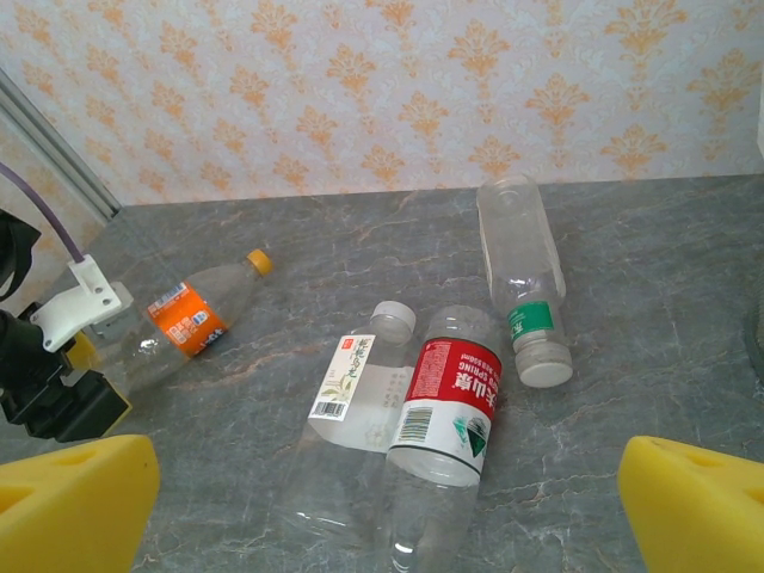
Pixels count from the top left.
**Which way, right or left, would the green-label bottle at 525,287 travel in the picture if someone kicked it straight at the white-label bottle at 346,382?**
left

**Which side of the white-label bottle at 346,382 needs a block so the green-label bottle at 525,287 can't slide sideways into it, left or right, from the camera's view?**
right

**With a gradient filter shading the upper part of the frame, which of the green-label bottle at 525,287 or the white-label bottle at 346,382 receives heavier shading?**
the green-label bottle

